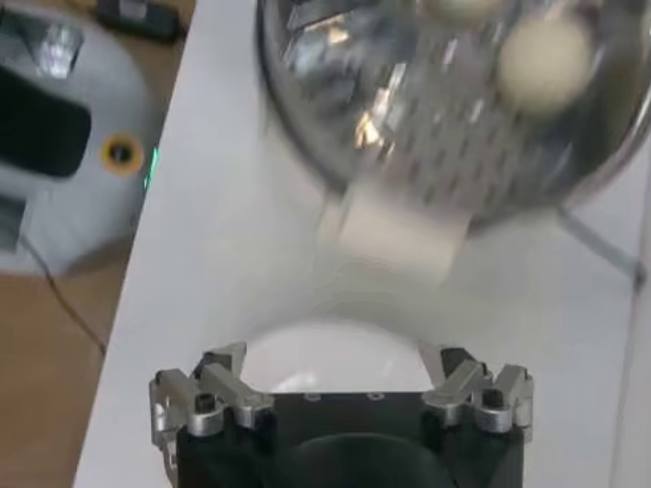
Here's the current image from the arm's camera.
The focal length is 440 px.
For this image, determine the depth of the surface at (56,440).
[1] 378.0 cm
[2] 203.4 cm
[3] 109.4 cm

[3] 109.4 cm

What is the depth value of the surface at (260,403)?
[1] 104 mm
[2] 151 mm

[2] 151 mm

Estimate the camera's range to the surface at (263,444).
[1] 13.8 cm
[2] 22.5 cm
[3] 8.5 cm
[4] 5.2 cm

[1] 13.8 cm

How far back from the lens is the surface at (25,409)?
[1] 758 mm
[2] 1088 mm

[2] 1088 mm

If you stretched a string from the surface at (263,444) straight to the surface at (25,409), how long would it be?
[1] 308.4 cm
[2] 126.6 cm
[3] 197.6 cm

[2] 126.6 cm

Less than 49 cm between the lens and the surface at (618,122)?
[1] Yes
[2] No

[1] Yes

